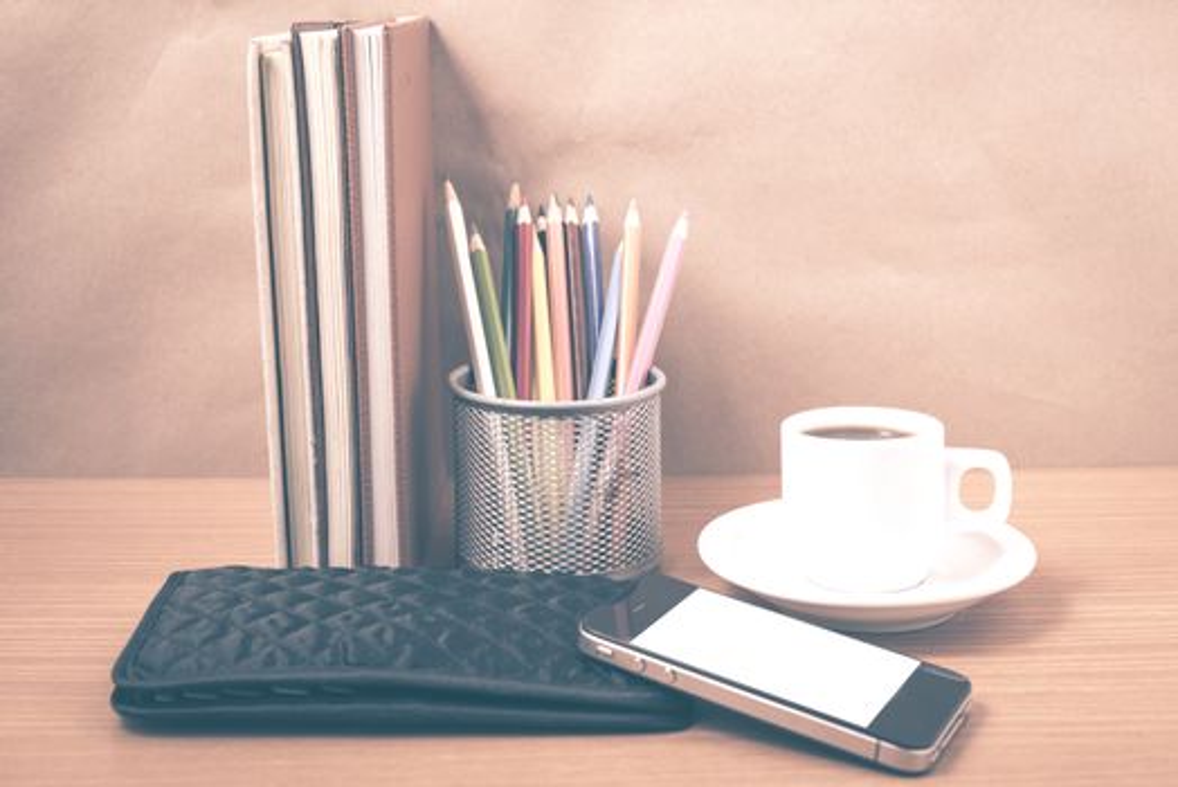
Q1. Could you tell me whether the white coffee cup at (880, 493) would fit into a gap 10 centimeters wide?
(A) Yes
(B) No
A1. A

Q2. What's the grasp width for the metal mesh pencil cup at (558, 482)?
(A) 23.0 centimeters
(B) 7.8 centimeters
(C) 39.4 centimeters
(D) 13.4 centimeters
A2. B

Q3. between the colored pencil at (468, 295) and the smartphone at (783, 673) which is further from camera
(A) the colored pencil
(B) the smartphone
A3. A

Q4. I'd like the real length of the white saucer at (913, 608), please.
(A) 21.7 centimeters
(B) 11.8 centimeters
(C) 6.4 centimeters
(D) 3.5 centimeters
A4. B

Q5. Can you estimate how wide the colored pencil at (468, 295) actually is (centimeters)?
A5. 0.7 centimeters

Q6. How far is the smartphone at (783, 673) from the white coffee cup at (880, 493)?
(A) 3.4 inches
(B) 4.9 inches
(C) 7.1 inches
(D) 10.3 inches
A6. A

